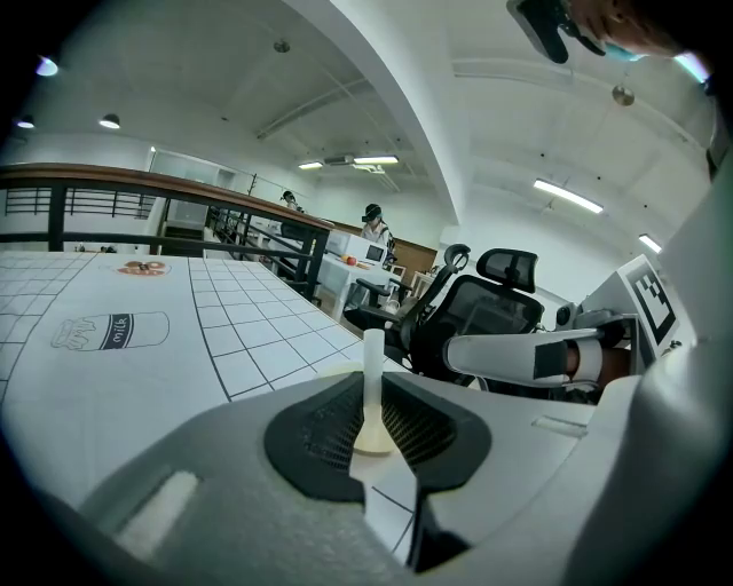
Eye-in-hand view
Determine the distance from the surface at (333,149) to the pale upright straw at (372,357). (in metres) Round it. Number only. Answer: 5.59
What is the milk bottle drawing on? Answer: It is on the white cloth with black grid lines that covers the table.
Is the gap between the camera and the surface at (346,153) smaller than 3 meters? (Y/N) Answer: N.
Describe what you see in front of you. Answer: Black gripper fingers surround a pale upright stick with a flared base beside a table with a white printed cloth, with an office chair, a railing and people in a bright white room behind.
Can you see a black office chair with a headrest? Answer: Yes, there is one.
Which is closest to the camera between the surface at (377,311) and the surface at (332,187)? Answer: surface at (377,311)
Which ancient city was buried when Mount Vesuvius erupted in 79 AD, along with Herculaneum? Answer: Pompeii was buried in that eruption.
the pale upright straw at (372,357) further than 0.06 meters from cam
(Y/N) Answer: Y.
